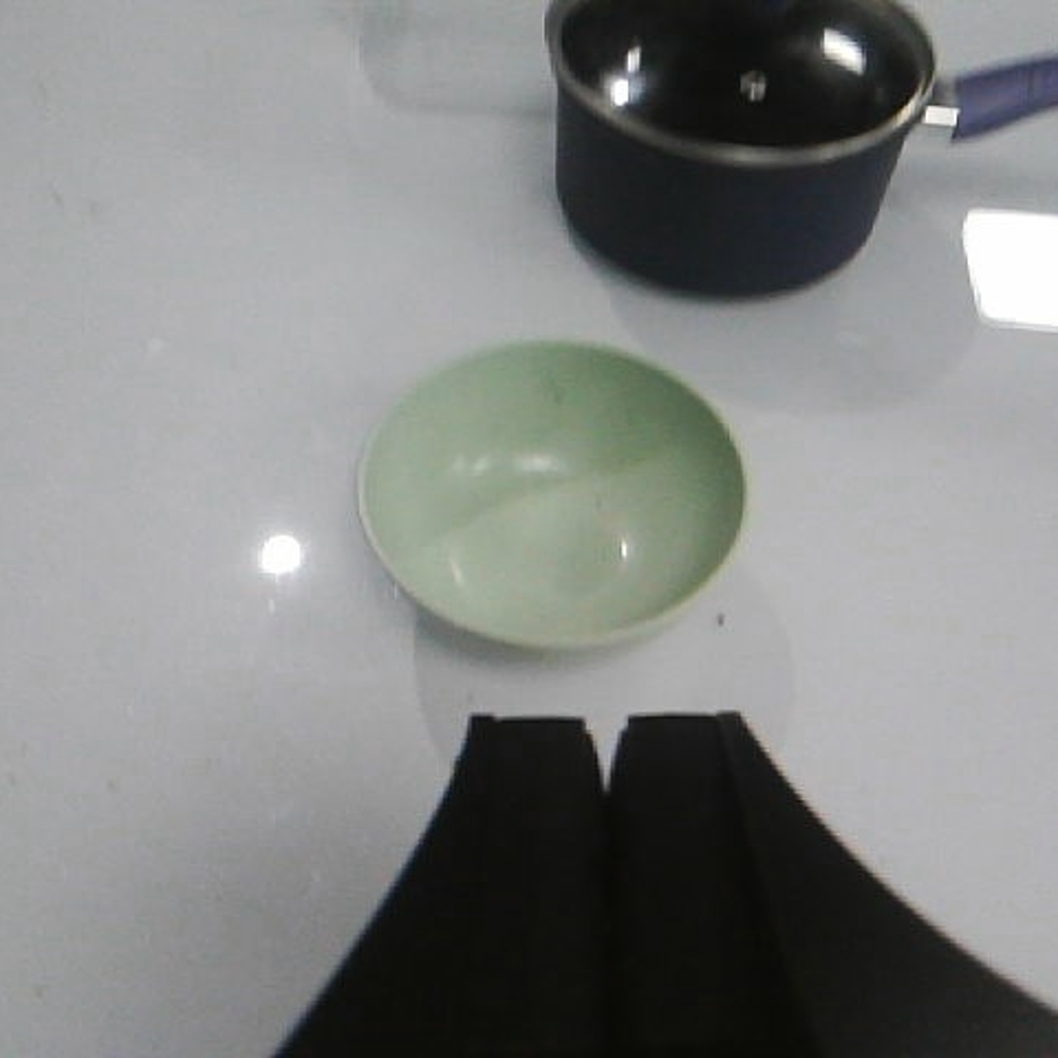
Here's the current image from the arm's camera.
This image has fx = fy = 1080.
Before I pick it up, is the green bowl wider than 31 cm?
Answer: no
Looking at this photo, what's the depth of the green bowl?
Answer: ~44.4 cm
